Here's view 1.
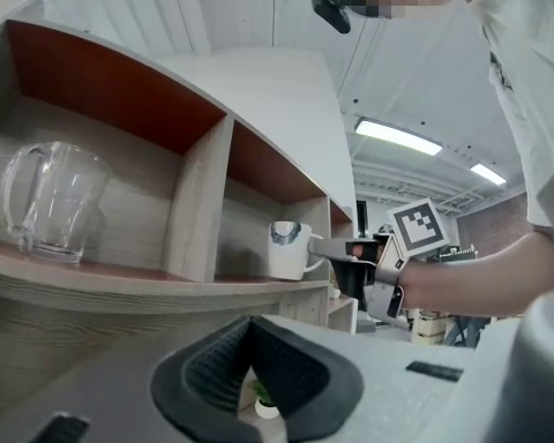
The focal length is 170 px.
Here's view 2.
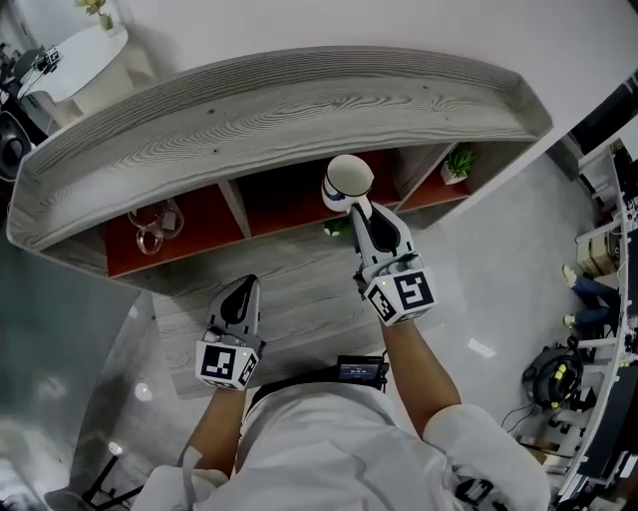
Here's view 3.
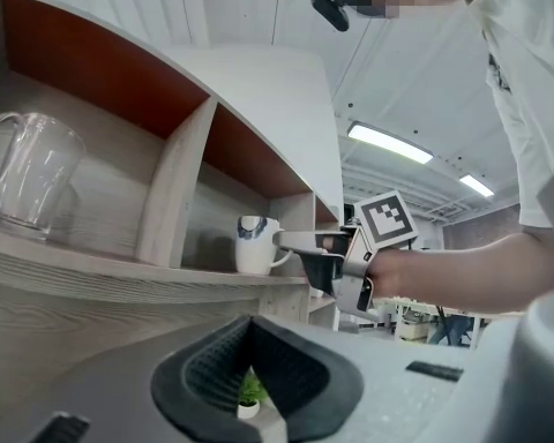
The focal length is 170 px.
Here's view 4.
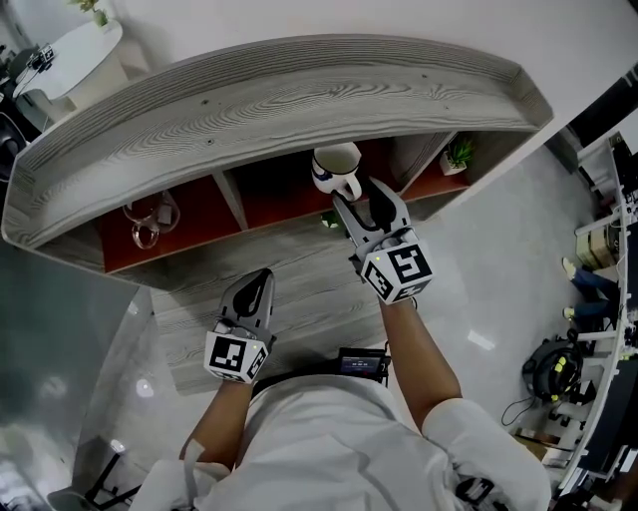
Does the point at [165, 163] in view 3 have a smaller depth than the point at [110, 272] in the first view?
Nope
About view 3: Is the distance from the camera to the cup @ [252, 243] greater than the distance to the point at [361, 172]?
Nope
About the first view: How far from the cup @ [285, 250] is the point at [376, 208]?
4.358 meters
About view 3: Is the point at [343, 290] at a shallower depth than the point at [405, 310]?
Yep
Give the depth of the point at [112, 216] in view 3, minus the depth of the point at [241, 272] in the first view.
-0.181 meters
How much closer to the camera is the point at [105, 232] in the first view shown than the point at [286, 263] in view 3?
0.244 meters
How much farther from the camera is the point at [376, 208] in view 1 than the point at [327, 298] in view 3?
3.401 meters
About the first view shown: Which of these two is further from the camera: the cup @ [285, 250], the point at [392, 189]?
The point at [392, 189]
